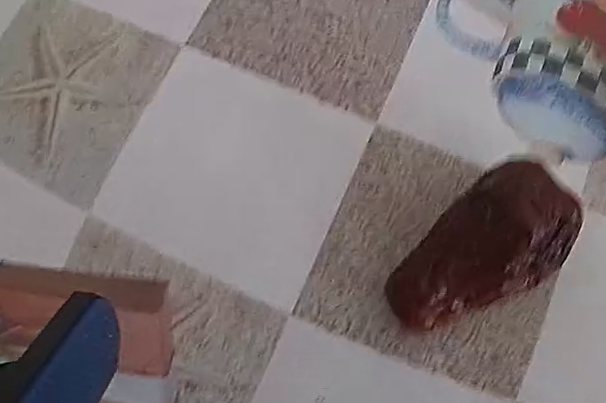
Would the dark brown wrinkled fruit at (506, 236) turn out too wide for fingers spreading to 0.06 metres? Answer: No
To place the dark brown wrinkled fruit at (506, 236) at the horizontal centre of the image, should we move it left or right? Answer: left
